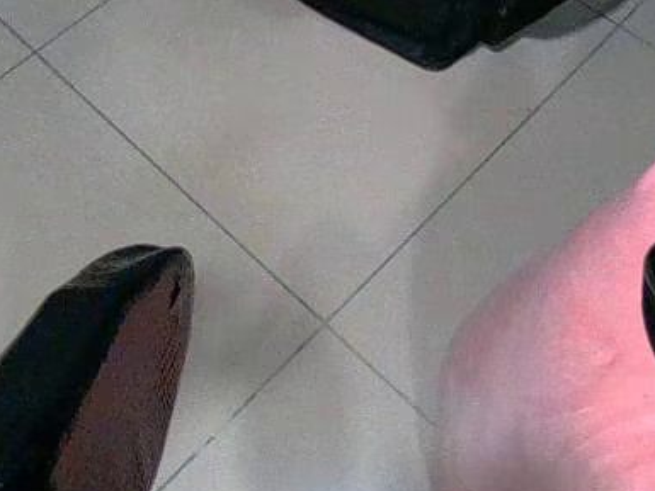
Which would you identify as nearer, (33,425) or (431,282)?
(33,425)

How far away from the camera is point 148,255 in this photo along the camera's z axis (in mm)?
94

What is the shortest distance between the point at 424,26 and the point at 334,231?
0.948 ft

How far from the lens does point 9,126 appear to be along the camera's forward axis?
3.092 feet

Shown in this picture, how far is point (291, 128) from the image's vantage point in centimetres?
89.3

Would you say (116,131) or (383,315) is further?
(116,131)

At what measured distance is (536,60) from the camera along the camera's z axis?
894 mm

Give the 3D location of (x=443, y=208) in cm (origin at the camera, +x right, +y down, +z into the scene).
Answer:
(14.1, -4.6, 82.6)

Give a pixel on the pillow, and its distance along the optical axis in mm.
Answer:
(592, 403), 394 mm

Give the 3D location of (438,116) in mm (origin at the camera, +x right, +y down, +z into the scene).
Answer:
(144, -168, 877)

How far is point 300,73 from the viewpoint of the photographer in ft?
3.039

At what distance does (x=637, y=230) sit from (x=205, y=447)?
51.0 cm

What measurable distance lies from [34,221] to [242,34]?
37.3 centimetres

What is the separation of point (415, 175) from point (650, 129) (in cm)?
30.4

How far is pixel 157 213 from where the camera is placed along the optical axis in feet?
2.844

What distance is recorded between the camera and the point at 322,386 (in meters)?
0.758

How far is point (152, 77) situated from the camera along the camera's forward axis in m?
0.949

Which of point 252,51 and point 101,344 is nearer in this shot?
point 101,344
